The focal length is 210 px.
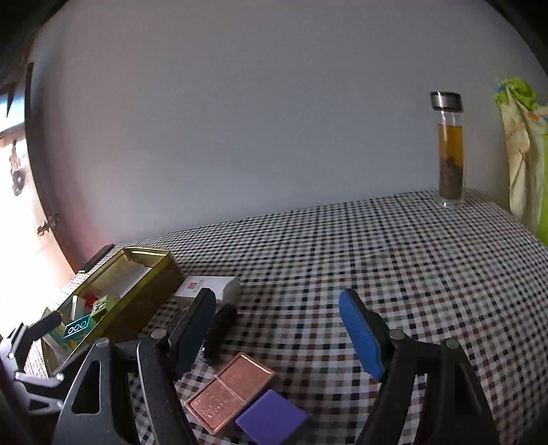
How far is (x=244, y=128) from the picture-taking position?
1.227 feet

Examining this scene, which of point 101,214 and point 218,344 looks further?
point 101,214

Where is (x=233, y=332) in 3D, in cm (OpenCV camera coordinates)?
(-4.4, 10.0, 19.7)

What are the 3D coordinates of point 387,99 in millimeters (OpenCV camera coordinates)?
(210, -258, 298)

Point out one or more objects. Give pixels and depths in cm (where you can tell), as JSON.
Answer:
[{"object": "copper case", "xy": [229, 394], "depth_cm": 12.1}, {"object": "open gold tin", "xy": [147, 288], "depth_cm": 23.7}, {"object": "purple block", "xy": [272, 419]}, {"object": "teal card", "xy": [76, 328]}, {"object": "green patterned cloth bag", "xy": [524, 150]}, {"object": "white box", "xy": [209, 286]}]

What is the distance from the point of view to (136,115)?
0.376 m

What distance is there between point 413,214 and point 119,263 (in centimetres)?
57.7

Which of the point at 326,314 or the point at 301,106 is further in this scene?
the point at 301,106

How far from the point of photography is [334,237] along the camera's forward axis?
0.310m

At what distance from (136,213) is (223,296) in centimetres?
49.3

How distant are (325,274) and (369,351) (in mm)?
174

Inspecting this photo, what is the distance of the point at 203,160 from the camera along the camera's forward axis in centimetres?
41.9

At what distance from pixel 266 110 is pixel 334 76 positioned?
14.8 cm

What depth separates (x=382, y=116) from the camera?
1.040 ft

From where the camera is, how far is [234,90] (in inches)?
13.20

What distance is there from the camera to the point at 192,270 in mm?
320

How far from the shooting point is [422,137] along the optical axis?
0.318 metres
